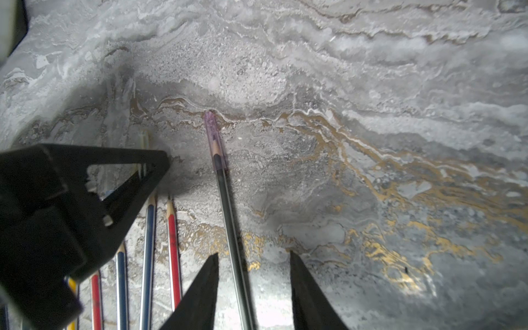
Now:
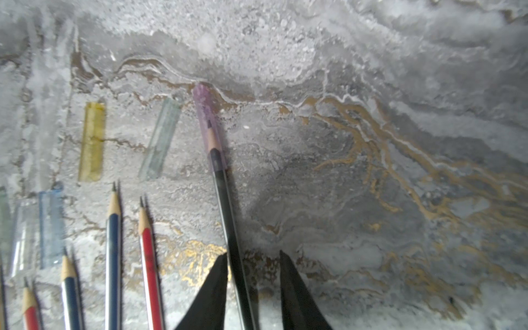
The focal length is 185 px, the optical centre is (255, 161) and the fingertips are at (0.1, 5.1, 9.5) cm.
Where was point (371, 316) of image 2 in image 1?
[339, 284]
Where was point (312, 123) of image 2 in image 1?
[286, 132]
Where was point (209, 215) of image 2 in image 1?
[214, 204]
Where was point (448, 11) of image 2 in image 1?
[381, 42]
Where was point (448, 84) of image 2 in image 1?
[387, 93]
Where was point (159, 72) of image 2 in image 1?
[183, 105]
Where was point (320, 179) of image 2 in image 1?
[293, 172]
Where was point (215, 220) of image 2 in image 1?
[218, 208]
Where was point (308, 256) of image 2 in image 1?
[287, 234]
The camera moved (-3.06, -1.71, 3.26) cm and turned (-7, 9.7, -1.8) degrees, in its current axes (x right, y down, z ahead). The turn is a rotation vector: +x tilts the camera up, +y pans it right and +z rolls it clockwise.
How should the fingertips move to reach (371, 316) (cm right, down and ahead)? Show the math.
Same point in image 1: (339, 284)
Lens distortion: small
Without the rotation = (339, 284) rotated by (7, -9.7, 1.8) degrees = (296, 250)
Disparity in x = 296 − 371 = -75 px
Pixels from centre = 296 − 255 = 41 px
Depth = (focal length × move right − pixels from centre × move ahead) ÷ disparity = (185 × (-3.06) − 41 × 3.26) ÷ (-75) = (-566.1 − 133.66) ÷ (-75) = -699.76 ÷ (-75) = 9.3 cm
Right of the camera ≈ 5.9 cm
Down from the camera ≈ 7.3 cm
Offset = (right, down, depth) − fingertips = (5.9, 7.3, 9.3) − (0.1, 5.1, 9.5) = (5.8, 2.2, -0.2) cm
Between the fingers? no
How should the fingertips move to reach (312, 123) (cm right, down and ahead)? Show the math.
Same point in image 1: (286, 132)
Lens distortion: small
Without the rotation = (286, 132) rotated by (7, -9.7, 1.8) degrees = (256, 109)
Disparity in x = 256 − 312 = -56 px
Pixels from centre = 256 − 255 = 1 px
Depth = (focal length × move right − pixels from centre × move ahead) ÷ disparity = (185 × (-3.06) − 1 × 3.26) ÷ (-56) = (-566.1 − 3.26) ÷ (-56) = -569.36 ÷ (-56) = 10.2 cm
Right of the camera ≈ 3.1 cm
Down from the camera ≈ -1.9 cm
Offset = (right, down, depth) − fingertips = (3.1, -1.9, 10.2) − (0.1, 5.1, 9.5) = (3.0, -7.0, 0.7) cm
Between the fingers? no
